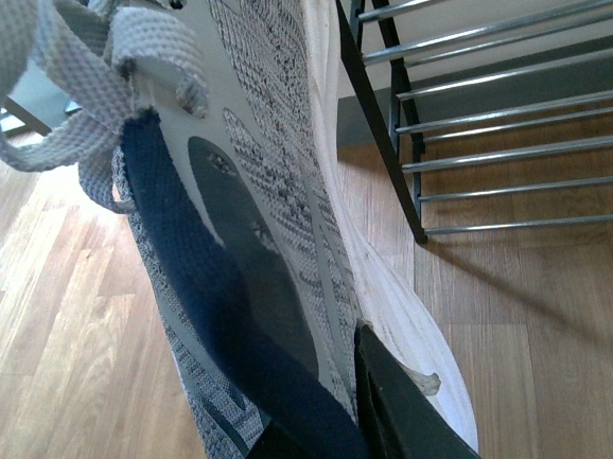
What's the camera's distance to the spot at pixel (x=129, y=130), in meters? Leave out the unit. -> 0.065
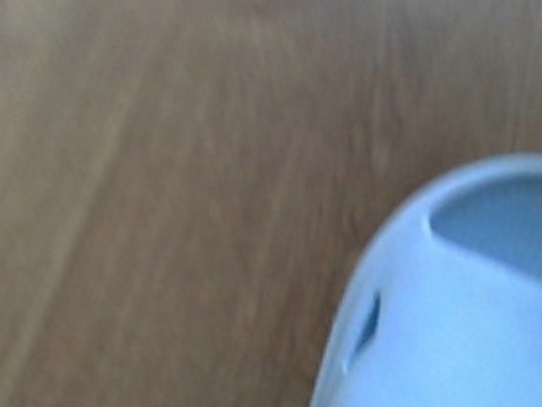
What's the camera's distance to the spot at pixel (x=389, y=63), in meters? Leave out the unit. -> 0.336
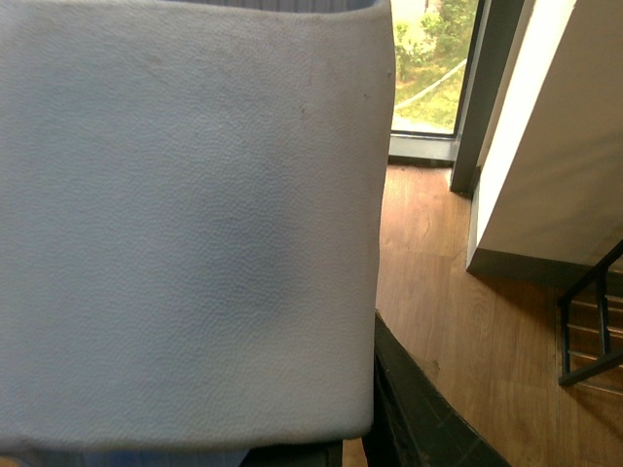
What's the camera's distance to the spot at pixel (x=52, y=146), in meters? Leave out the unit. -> 0.060
